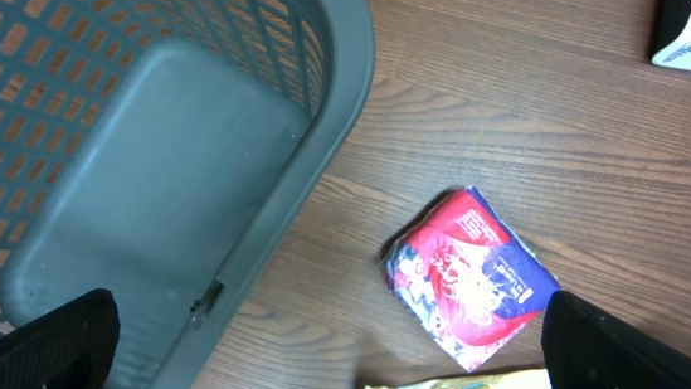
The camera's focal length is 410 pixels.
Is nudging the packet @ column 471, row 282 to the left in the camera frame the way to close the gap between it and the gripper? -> yes
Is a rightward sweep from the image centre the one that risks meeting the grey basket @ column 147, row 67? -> no
